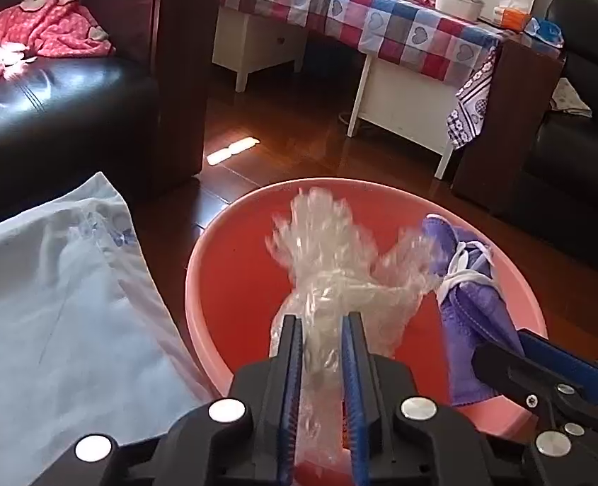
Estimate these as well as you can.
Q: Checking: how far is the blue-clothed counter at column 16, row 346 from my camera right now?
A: ~21.3 centimeters
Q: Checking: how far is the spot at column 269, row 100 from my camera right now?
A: ~166.1 centimeters
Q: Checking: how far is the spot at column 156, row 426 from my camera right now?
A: ~19.9 centimeters
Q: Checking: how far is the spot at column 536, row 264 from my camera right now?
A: ~113.8 centimeters
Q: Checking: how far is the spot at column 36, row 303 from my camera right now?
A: ~23.8 centimeters
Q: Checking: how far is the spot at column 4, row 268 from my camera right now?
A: ~24.3 centimeters
